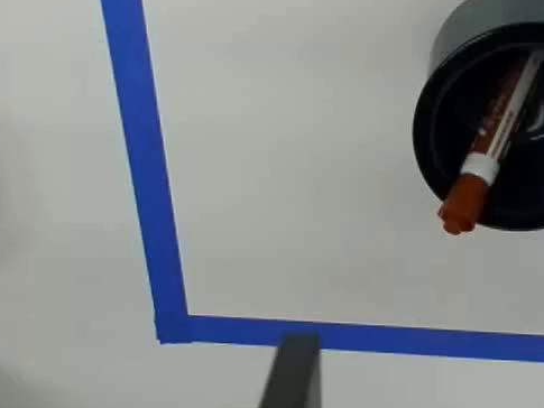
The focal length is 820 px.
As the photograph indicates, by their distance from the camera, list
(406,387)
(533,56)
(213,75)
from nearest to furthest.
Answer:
(533,56), (213,75), (406,387)

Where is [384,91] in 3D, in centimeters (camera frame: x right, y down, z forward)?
(6.5, -6.5, 47.4)

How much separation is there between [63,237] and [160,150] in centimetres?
10.1

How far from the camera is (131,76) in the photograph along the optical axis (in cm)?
50.3

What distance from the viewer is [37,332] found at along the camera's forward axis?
0.619m

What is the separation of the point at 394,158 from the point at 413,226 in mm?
49

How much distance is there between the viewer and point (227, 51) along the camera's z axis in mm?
483

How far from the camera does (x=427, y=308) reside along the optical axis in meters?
0.539

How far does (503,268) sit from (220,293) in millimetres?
191

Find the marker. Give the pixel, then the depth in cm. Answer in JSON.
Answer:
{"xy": [494, 145], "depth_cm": 38.8}

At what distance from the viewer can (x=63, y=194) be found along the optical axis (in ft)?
1.817

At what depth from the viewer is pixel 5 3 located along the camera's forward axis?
1.633 feet

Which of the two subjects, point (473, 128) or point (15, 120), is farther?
point (15, 120)

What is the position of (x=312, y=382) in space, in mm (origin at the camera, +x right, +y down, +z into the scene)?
(7, 30, 137)

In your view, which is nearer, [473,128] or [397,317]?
[473,128]

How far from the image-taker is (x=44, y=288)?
597 millimetres

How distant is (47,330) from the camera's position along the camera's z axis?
0.616 m

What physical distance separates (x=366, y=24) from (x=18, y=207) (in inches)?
10.32
